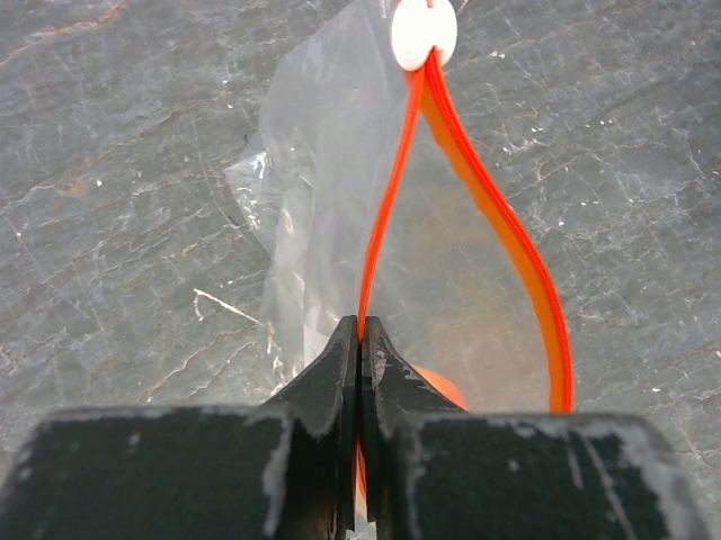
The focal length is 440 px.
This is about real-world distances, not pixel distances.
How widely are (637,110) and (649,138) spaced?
0.027 meters

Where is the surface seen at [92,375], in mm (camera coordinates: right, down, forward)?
(-204, 79, 324)

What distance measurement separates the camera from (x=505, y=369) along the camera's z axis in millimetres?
331

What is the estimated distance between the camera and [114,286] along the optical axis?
0.337 m

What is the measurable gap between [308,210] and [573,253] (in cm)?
21.5

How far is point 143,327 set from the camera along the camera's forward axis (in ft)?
1.087

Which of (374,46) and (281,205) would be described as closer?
(281,205)

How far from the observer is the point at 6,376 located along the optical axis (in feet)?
1.057

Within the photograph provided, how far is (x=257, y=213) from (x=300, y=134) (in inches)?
2.96

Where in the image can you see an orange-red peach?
(446,389)

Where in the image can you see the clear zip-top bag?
(316, 169)

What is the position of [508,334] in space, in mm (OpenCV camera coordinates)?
(108, 50, 336)

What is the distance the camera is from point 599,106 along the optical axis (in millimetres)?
377

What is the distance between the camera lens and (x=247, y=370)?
327mm

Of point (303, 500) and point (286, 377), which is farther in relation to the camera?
point (286, 377)

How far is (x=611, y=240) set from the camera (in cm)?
35.3

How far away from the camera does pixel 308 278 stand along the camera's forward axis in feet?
1.119

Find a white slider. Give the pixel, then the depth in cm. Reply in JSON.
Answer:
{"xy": [424, 32], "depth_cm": 10.9}

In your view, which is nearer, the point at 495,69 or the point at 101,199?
the point at 101,199

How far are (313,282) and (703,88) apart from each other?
1.245ft
